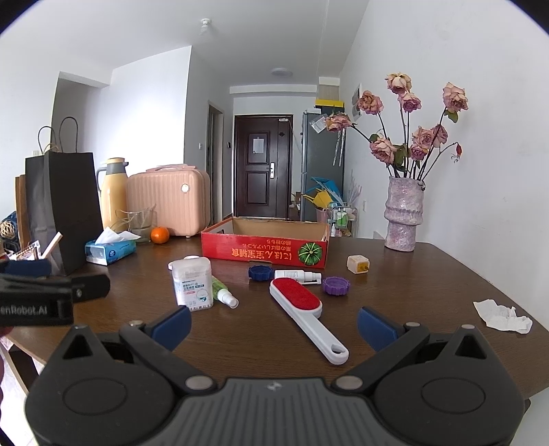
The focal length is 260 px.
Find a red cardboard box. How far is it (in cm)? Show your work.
Pixel: (279, 242)
Opposite edges: (201, 237), (327, 246)
Size in the image = sqrt((327 - 201)^2 + (246 - 237)^2) = 126 px
Real size: about 32.0 cm
Depth = focal length * real size / size in the image = 260 * 32.0 / 126 = 66.0 cm
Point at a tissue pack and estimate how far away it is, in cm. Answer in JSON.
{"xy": [105, 254], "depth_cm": 56.8}
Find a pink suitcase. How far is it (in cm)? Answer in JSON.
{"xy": [178, 189], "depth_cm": 79.3}
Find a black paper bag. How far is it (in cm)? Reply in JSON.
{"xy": [60, 182], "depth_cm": 46.4}
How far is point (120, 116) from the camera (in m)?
2.682
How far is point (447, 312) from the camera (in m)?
0.394
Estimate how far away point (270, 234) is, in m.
0.844
